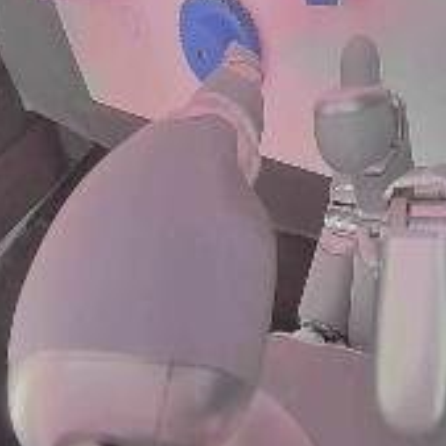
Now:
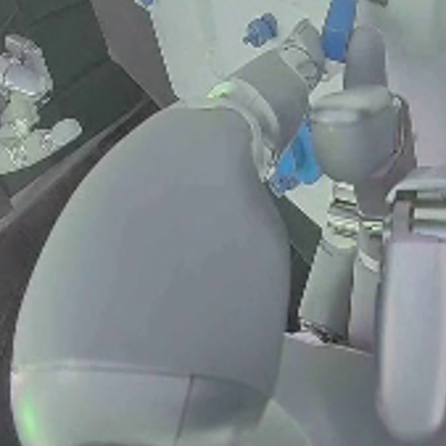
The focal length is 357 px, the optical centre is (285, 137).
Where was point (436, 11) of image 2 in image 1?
out of view
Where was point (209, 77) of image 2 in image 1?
[123, 43]
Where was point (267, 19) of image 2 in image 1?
out of view
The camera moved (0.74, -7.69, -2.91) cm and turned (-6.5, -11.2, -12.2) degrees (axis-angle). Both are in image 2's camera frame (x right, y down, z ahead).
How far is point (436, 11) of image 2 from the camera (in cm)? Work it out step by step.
Same point in image 1: out of view, so can't triangulate
Depth ≈ 12.1 cm
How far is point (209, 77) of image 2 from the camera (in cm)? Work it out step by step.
Same point in image 1: (123, 43)
Lens distortion: too large to triangulate
Depth ≈ 33.0 cm
